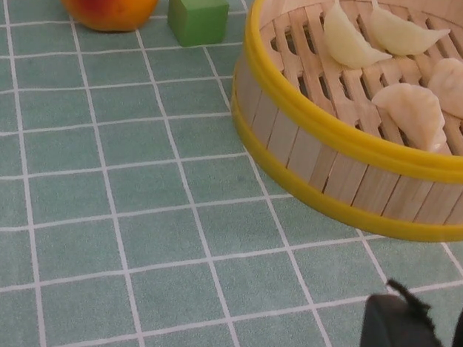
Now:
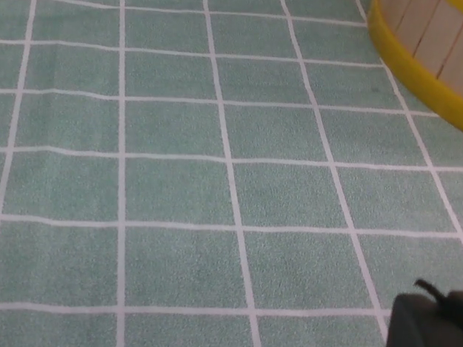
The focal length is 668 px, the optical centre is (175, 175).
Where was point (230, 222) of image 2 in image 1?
[132, 330]
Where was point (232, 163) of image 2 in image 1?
[129, 273]
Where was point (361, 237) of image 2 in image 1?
[235, 324]
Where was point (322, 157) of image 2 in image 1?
[201, 254]
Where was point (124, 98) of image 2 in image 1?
[32, 226]
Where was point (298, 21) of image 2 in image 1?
[173, 120]
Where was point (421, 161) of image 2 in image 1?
[280, 243]
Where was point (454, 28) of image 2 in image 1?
[291, 132]
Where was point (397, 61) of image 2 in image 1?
[256, 151]
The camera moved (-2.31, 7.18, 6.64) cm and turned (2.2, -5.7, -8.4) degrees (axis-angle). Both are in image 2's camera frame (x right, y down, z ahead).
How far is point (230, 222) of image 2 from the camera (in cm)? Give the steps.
Match in image 1: (132, 330)
Lens distortion: small
Without the rotation = (132, 330) rotated by (-2.2, 5.7, 8.4) degrees = (174, 354)
Shift in y = 354 - 222 = 132 px
Pixels from centre = 354 - 175 = 179 px
Depth = (focal length * move down - pixels from centre * move ahead) / shift = (668 * 7.18 - 179 * 6.64) / 132 = (4796.24 - 1188.56) / 132 = 3607.68 / 132 = 27.3 cm
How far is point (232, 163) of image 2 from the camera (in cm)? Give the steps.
Match in image 1: (129, 273)
Lens distortion: small
Without the rotation = (129, 273) rotated by (-2.2, 5.7, 8.4) degrees = (179, 296)
Shift in y = 296 - 163 = 133 px
Pixels from centre = 296 - 175 = 121 px
Depth = (focal length * move down - pixels from centre * move ahead) / shift = (668 * 7.18 - 121 * 6.64) / 133 = (4796.24 - 803.44) / 133 = 3992.8 / 133 = 30.0 cm
